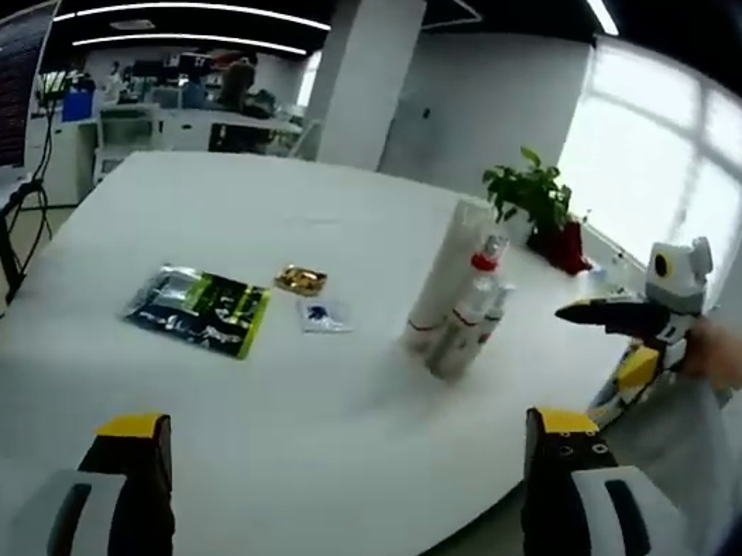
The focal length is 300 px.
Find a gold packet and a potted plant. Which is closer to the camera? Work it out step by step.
Gold packet: pixel (303, 281), depth ≈ 41.3 cm
Potted plant: pixel (529, 201), depth ≈ 87.5 cm
Compare the depths: 41.3 < 87.5
Closer: gold packet
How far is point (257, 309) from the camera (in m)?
0.339
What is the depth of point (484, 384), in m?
0.326
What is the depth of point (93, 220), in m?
0.392
